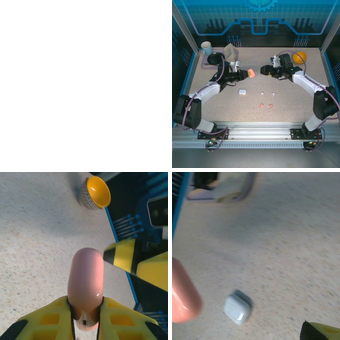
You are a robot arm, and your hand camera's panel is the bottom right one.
### Forward distance along the tool axis, fingertips to the closed white charging case at (237, 307)? (Unit: cm) Answer in JSON.
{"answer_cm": 17.7}

### Right or left: which way to slide the gripper toward the pink case at (173, 288)? Answer in JSON.
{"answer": "left"}

### How far left/right must the TCP travel to sit in line with the closed white charging case at (237, 307)? (Unit: cm) Answer in JSON. Use signs: + is right.
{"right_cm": 0.9}

### Advance the TCP 7cm along its approach direction: would it remain short of the pink case at (173, 288)? Answer in JSON.
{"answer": false}

